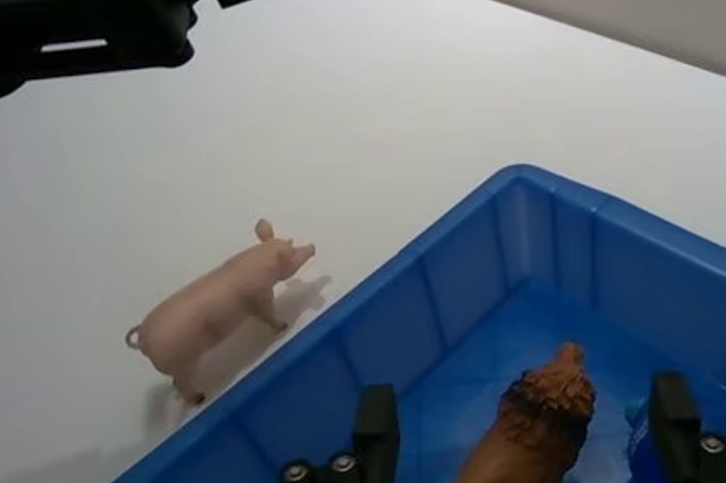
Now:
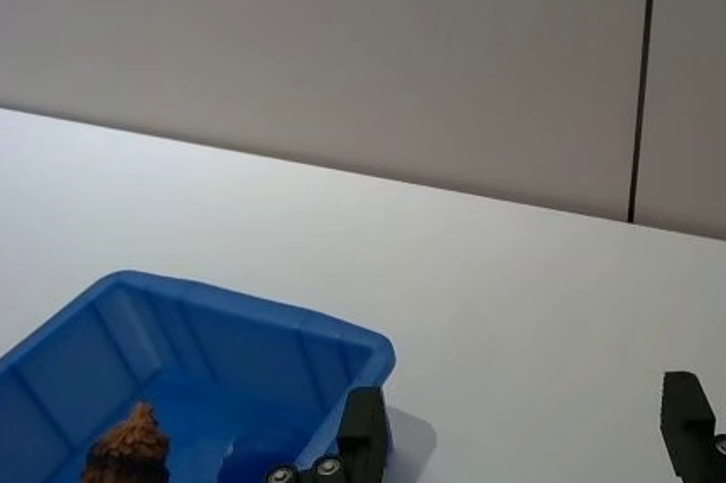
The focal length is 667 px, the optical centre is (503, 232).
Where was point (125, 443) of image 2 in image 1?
[566, 395]
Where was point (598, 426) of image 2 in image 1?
out of view
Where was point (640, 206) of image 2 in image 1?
out of view
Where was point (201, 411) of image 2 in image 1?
[578, 339]
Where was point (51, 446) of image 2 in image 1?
[431, 343]
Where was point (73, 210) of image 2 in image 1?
[420, 70]
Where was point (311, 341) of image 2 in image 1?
out of view
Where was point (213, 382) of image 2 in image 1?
[590, 307]
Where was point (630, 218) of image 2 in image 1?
out of view
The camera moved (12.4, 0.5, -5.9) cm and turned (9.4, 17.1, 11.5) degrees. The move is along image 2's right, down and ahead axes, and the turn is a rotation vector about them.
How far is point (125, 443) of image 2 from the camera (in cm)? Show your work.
Match in image 1: (566, 395)
Lens distortion: small
With the camera's turn undone = (566, 395) rotated by (-9.4, -17.1, -11.5) degrees = (409, 523)
Parallax in x = 409 − 125 = 284 px
Pixels from centre = 409 − 503 = -94 px
Depth = (focal length × move right − pixels from centre × move ahead) / parallax = (667 × 12.4 − (-94) × (-5.9)) / 284 = (8270.8 − 554.6) / 284 = 7716.2 / 284 = 27.2 cm
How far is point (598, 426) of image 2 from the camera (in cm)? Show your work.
Match in image 1: out of view, so can't triangulate
Depth ≈ 35.5 cm
